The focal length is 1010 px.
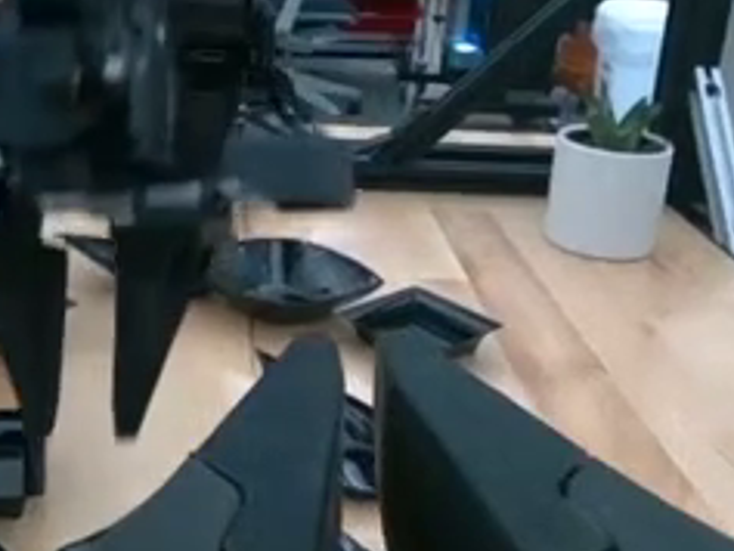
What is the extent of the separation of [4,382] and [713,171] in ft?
1.722

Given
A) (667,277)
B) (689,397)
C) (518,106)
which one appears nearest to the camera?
(689,397)

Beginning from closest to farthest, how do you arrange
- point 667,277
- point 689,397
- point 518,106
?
1. point 689,397
2. point 667,277
3. point 518,106

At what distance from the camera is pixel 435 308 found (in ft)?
1.808

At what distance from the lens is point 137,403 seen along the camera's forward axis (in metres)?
0.332

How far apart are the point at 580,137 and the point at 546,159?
10.1 centimetres

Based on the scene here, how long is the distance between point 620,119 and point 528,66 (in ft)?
0.376

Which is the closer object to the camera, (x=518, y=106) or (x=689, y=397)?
(x=689, y=397)

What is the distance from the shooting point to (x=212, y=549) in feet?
0.204

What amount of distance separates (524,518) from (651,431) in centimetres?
43.8

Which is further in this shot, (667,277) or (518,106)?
(518,106)

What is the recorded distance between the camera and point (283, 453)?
7.6cm

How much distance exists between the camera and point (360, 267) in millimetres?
588

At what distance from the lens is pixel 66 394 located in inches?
18.24

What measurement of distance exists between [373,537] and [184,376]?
142mm

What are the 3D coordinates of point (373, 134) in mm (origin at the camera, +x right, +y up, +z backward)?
(3, 113, -804)

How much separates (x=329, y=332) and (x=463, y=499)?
1.548 ft

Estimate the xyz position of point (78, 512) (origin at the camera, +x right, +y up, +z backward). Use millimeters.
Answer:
(-112, -92, -386)

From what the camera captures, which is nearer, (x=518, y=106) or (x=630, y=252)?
(x=630, y=252)

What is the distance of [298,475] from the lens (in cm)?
7.3

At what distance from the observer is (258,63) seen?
0.749 metres

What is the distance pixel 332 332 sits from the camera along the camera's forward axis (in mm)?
547

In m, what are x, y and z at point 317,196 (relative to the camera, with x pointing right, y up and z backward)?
(-0.016, 0.024, -0.306)
